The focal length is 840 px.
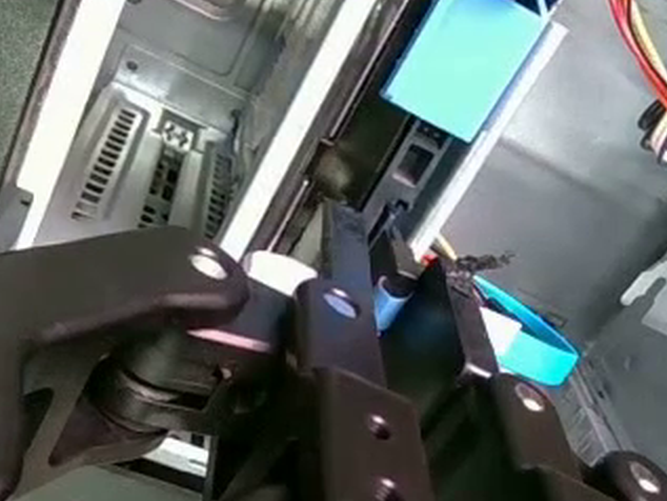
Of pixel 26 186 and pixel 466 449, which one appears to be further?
pixel 26 186

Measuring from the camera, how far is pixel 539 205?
13.70 inches

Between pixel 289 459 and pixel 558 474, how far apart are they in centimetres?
3.4

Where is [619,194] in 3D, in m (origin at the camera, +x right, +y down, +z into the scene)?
(0.118, -0.022, 0.349)

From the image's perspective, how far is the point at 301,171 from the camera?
0.170m

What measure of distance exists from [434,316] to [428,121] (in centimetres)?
4.2

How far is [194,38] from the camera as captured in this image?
305mm

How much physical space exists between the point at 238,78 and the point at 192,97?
0.019 m

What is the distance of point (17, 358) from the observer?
0.079 meters

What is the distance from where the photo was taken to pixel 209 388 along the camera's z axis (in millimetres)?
113

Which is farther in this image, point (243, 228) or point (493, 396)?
point (243, 228)

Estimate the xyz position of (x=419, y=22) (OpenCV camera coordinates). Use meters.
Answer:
(0.016, -0.042, 0.158)

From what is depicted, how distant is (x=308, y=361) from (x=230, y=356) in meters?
0.013

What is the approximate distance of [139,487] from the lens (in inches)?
7.15

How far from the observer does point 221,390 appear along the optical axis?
11.4cm

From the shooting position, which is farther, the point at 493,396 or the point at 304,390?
the point at 493,396

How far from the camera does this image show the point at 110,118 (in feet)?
0.923

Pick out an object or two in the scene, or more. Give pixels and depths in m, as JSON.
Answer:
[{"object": "disk", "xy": [472, 55], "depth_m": 0.158}]
